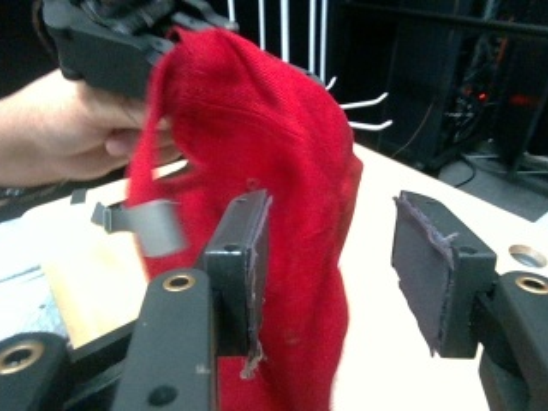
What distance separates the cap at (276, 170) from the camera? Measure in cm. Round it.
16cm or so.
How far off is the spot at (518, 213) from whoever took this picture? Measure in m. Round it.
Roughly 1.61m.
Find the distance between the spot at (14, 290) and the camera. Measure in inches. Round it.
Somewhere near 51in.
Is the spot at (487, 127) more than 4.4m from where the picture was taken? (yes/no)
no
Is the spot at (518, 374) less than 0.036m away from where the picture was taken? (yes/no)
no
